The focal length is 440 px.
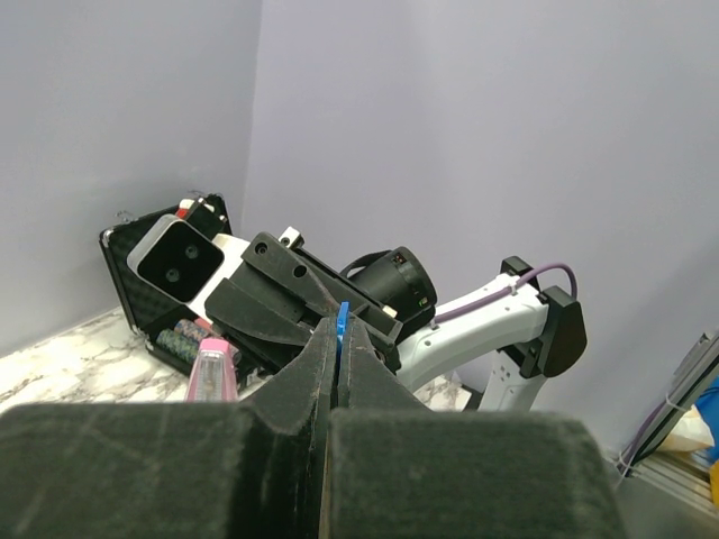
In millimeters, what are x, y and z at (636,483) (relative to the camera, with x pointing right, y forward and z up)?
(530, 841, -403)

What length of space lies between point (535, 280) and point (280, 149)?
2.446 ft

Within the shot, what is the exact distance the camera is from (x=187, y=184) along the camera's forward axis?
3.161ft

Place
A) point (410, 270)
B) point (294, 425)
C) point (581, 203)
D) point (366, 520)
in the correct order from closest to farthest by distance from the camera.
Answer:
point (366, 520) → point (294, 425) → point (410, 270) → point (581, 203)

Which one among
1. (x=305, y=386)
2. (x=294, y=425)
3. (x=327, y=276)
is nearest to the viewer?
(x=294, y=425)

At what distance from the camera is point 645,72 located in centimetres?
65.6

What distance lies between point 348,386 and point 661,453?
3.626 feet

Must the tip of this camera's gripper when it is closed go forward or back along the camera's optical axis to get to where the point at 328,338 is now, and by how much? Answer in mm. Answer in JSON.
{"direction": "back", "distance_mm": 25}

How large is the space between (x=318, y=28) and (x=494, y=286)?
707 millimetres

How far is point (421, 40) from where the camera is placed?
79.7cm

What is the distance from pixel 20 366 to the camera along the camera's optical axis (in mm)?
754

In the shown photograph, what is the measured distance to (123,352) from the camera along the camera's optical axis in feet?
2.726

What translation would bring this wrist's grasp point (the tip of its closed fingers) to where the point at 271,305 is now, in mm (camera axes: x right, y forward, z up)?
(-46, 104, 1)

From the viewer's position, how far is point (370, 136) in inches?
36.08

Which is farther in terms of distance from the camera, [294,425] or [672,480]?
[672,480]

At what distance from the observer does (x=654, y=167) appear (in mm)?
693

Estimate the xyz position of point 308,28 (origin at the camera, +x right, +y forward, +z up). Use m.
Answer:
(-0.111, 0.895, 0.505)

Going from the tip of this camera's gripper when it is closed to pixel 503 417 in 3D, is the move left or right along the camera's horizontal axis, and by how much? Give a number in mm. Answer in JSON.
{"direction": "right", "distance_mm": 17}

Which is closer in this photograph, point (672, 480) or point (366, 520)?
point (366, 520)

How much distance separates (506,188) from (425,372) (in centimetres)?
52.9

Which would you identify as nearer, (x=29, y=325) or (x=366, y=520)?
(x=366, y=520)

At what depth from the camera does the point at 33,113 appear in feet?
2.142

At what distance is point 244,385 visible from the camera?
80.8 centimetres

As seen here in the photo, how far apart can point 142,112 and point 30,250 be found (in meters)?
0.307

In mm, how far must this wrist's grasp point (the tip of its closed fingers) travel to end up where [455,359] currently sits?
293

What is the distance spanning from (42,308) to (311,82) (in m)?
0.685

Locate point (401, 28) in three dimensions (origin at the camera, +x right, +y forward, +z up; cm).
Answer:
(7.2, 80.6, 45.5)
